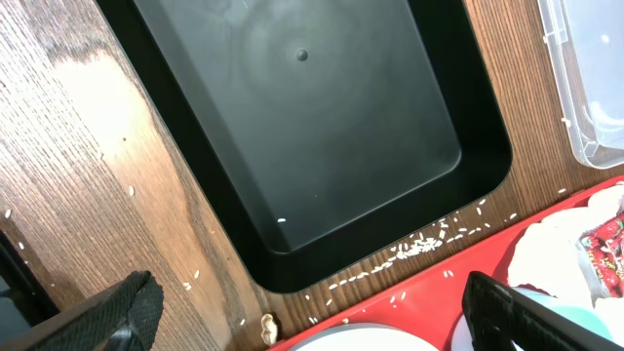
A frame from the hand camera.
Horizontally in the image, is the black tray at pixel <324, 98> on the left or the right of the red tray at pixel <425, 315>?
left
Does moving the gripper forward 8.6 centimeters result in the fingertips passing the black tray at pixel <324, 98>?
nope
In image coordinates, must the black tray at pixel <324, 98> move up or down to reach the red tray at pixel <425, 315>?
down
